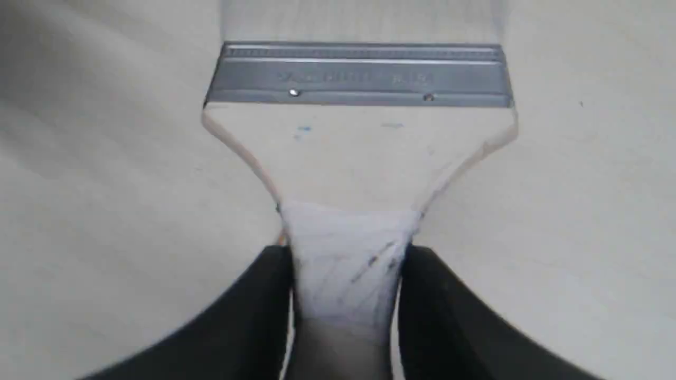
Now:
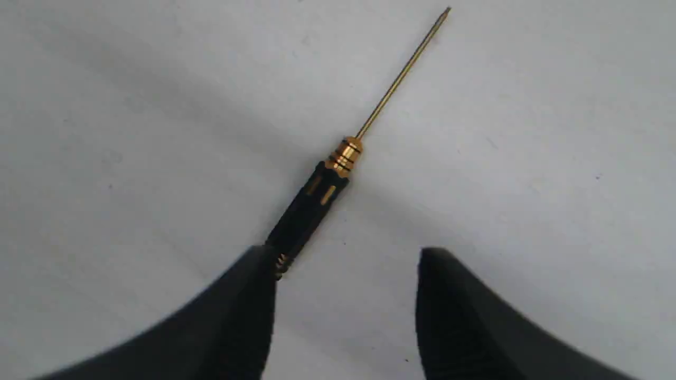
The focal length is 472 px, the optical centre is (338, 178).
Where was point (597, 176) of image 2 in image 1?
hidden
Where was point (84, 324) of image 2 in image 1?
out of view
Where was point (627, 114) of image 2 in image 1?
[498, 251]
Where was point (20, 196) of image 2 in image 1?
out of view
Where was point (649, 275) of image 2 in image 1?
out of view
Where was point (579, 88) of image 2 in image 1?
[451, 230]
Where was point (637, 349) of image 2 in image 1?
out of view
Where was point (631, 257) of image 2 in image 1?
out of view
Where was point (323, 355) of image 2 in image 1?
out of view
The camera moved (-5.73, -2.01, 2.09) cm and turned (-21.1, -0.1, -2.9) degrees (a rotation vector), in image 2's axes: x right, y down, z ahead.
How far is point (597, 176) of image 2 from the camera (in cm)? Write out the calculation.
In image 1: hidden, so can't triangulate
Depth ≈ 24.7 cm
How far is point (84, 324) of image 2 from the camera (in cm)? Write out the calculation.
In image 1: out of view, so can't triangulate
Depth ≈ 27.5 cm
